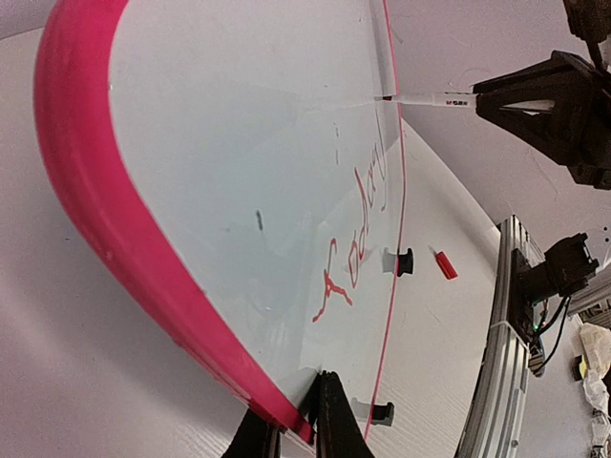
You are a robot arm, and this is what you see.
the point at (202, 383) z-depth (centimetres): 20.5
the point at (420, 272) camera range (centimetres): 38.4
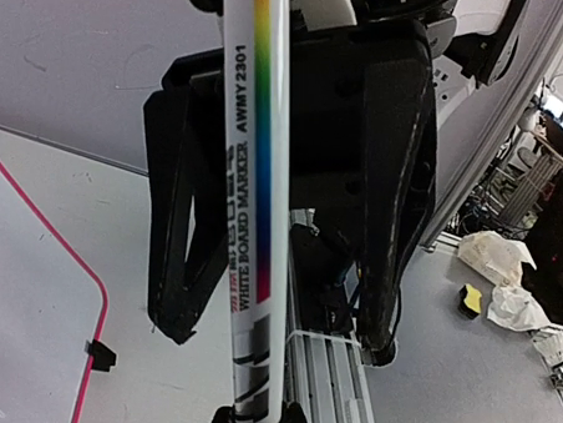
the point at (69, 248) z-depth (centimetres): 37.8
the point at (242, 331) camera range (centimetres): 7.8
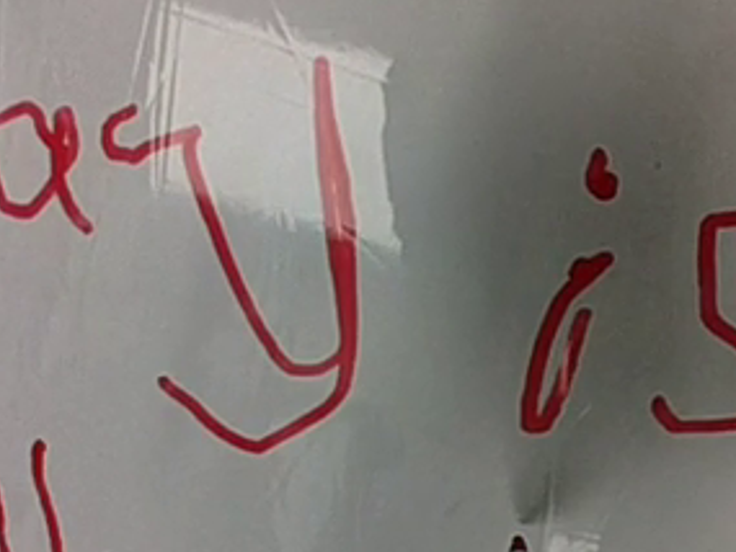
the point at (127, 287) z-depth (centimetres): 15.1
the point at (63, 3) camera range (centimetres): 13.3
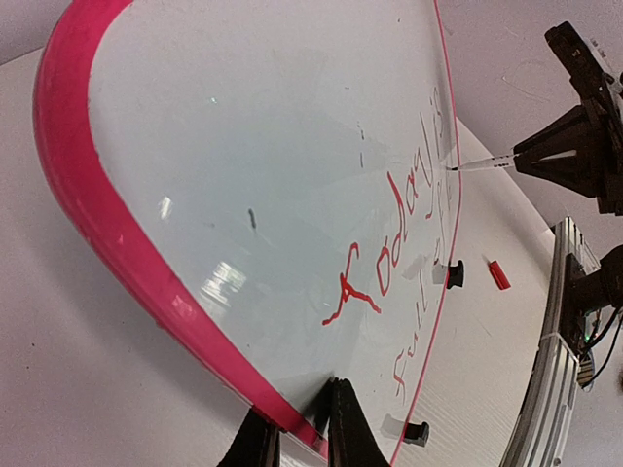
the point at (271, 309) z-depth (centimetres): 8.7
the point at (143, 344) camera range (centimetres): 20.1
